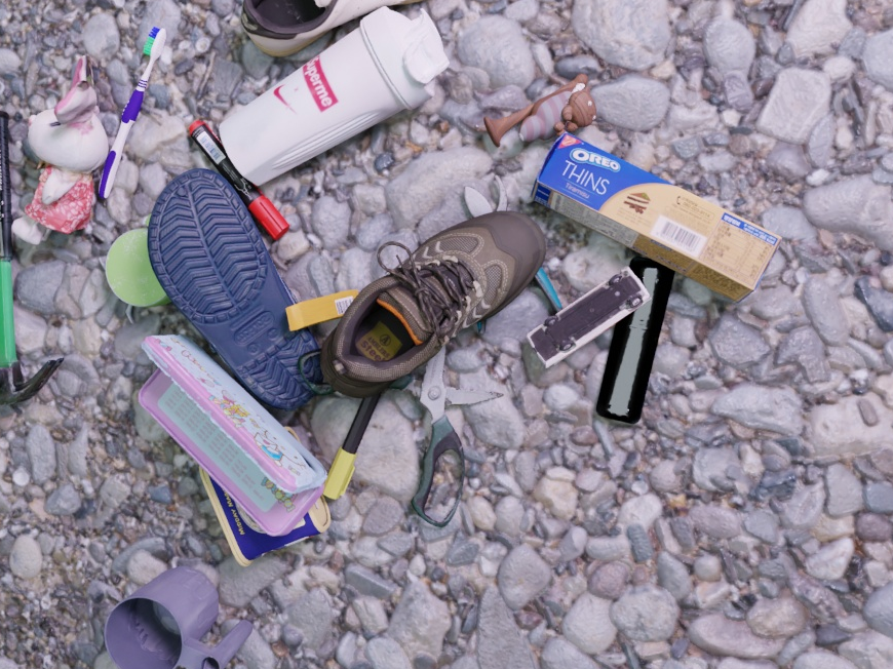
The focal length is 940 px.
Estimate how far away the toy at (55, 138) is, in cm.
95.8
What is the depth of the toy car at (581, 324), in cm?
86.2
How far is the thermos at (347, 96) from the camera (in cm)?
88.6
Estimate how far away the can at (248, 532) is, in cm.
94.2
